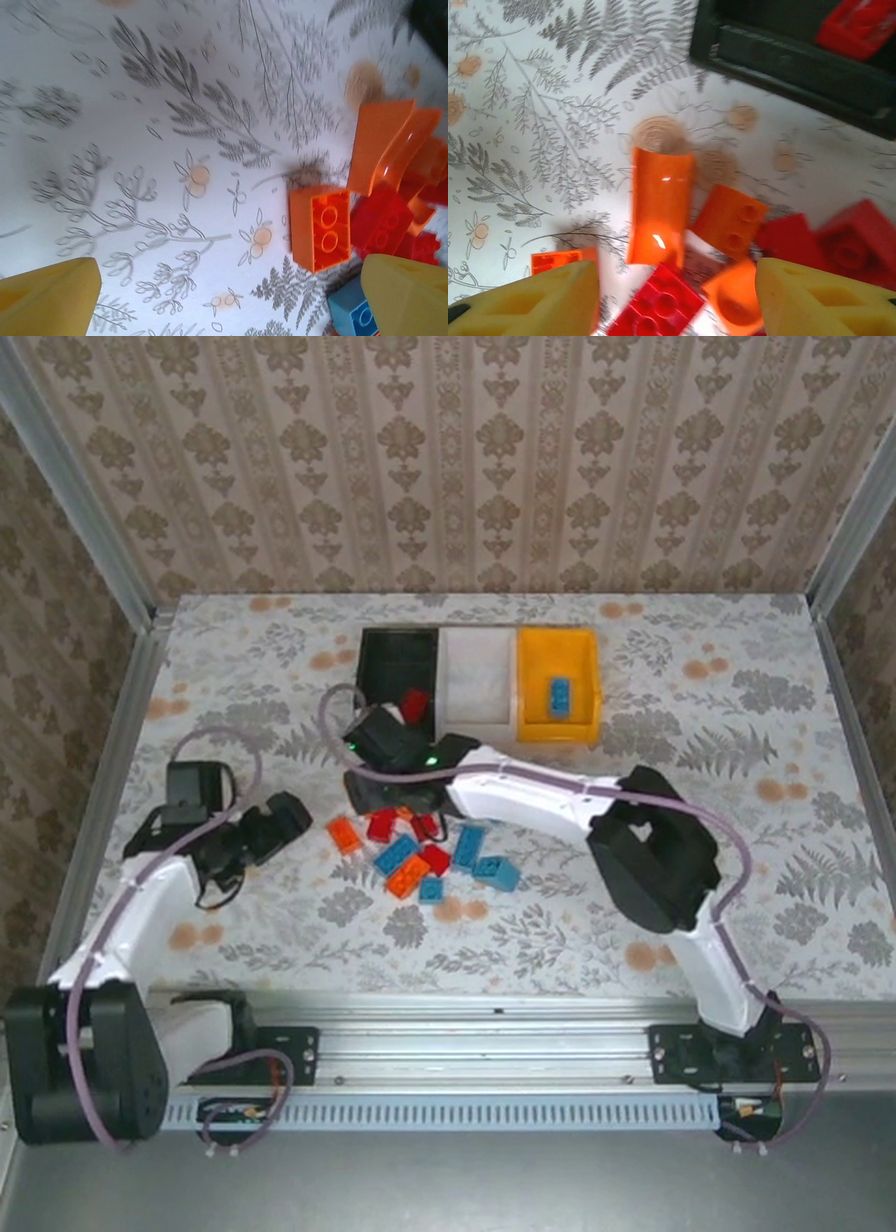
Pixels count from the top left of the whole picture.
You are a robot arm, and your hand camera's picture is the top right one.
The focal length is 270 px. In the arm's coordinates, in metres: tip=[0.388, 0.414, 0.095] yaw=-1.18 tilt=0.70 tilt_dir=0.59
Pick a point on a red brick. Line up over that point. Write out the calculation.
Red brick: at (658, 305)
Spot straight below the gripper: (696, 255)
Gap right in the image: about -0.019 m
Gap up in the image: about -0.023 m
Image right, in the arm's axes = (cos(yaw), sin(yaw)) = (cos(-1.18), sin(-1.18)) = (0.381, -0.925)
Image up, in the arm's axes = (-sin(yaw), cos(yaw)) = (0.925, 0.381)
Move = gap right * image right + gap up * image up = -0.019 * (0.381, -0.925) + (-0.023) * (0.925, 0.381) = (-0.029, 0.009) m
Goal = tip + move = (0.388, 0.414) + (-0.029, 0.009) = (0.359, 0.423) m
Length of the move = sqrt((-0.029)^2 + 0.009^2) = 0.030 m
Lined up to begin with (within 0.02 m)? 0.030 >= 0.02, so no
